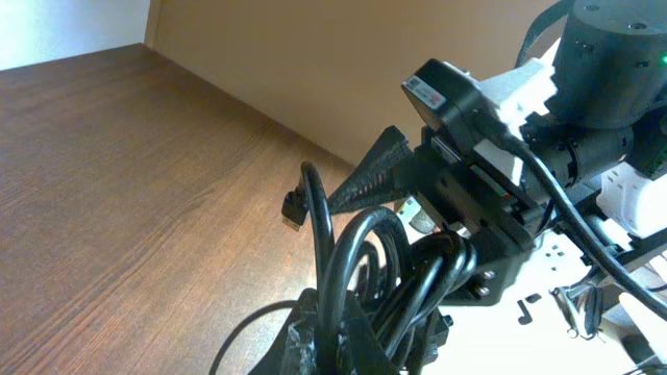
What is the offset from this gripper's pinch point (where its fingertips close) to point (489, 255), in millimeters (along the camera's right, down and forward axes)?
(83, 2, 82)

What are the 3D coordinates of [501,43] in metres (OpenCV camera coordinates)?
(0.377, -0.326, 0.755)

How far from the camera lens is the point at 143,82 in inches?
30.24

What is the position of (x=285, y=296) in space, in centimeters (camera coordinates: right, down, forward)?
(-7.7, 17.0, 53.3)

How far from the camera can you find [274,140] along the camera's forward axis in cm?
86.4

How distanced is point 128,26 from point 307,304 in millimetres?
995

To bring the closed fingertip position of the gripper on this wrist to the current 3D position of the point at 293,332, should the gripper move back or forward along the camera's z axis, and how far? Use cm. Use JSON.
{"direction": "back", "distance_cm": 2.8}

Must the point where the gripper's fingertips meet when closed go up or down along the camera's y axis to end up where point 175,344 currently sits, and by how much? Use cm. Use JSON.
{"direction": "down", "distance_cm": 15.4}

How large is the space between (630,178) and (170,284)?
54.2 cm

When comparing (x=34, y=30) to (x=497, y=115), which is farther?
(x=34, y=30)

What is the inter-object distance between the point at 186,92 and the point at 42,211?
1.538ft

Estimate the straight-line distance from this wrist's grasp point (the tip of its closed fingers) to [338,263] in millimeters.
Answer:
19

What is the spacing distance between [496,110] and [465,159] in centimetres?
4.9

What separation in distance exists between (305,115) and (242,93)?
7.33 inches

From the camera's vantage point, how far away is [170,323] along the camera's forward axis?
1.375ft

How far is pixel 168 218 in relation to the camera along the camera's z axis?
1.749 feet

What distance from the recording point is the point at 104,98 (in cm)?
66.8

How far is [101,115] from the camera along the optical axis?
62.8 cm

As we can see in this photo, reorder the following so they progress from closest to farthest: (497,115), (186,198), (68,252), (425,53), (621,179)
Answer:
(497,115) < (621,179) < (68,252) < (186,198) < (425,53)

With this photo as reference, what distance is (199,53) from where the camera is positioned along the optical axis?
90.2 centimetres

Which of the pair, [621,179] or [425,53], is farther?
[425,53]

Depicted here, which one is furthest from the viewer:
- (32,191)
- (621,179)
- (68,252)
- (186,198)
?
(186,198)

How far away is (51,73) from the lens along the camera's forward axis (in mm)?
646

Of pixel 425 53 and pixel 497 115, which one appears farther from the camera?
pixel 425 53

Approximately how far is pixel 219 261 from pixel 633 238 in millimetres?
548

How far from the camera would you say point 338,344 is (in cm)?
7.2

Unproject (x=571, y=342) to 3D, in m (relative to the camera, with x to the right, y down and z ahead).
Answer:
(1.655, 1.074, 2.333)
